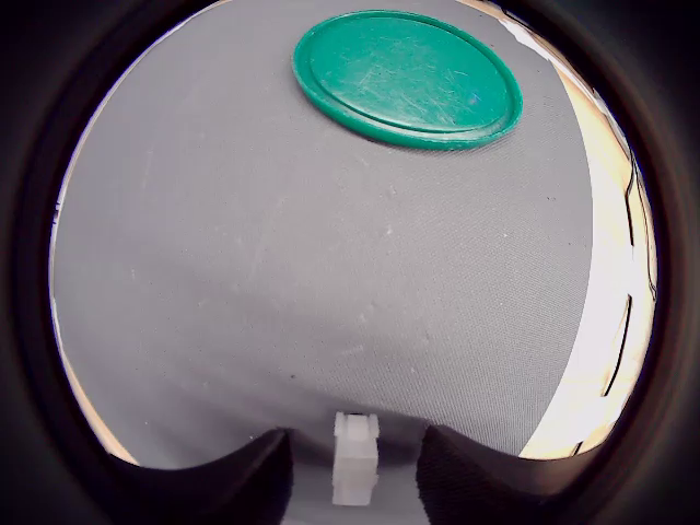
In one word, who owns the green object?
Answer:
Unknown; the photo can't tell.
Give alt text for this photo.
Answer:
Gripper fingers around a small white plastic piece, facing a green disc on a grey surface.
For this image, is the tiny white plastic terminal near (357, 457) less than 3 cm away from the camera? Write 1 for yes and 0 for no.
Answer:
0
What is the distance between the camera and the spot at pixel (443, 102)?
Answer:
around 7.8 cm
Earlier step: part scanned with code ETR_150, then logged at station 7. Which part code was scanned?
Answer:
ETR_150
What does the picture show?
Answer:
A wide-angle view from a gripper shows a small white blocky plastic piece between dark fingers, with an oval-looking green lid or plate on a grey surface.
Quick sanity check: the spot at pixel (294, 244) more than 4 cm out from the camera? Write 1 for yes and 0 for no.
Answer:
1
